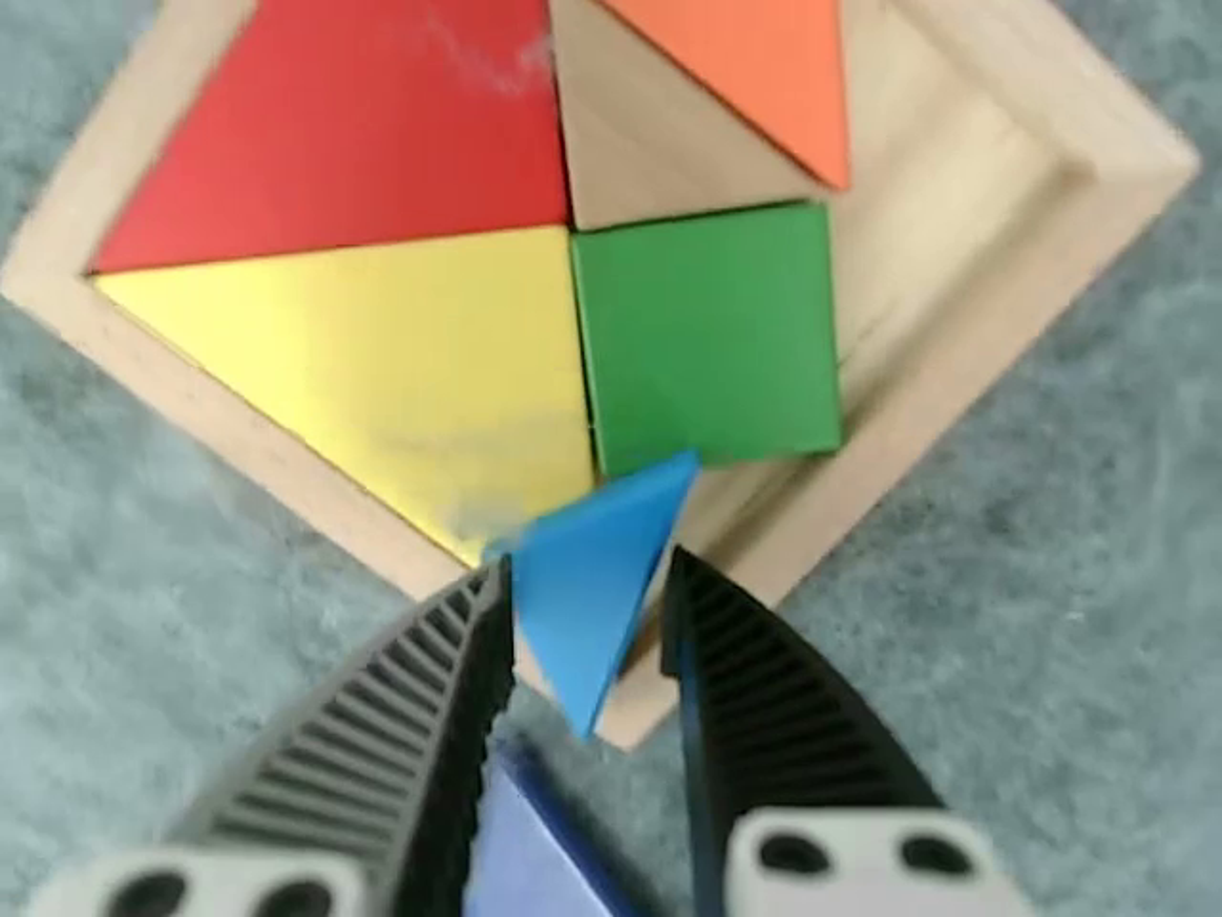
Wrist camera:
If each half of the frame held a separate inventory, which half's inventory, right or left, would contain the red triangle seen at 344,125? left
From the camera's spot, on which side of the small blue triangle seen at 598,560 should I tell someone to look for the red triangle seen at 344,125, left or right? left
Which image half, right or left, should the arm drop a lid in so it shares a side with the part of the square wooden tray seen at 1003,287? right
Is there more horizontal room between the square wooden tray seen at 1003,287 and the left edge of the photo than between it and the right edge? yes
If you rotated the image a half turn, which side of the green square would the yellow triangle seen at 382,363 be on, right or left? right
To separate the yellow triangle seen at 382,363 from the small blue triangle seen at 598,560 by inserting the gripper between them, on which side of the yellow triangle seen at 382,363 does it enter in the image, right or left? right
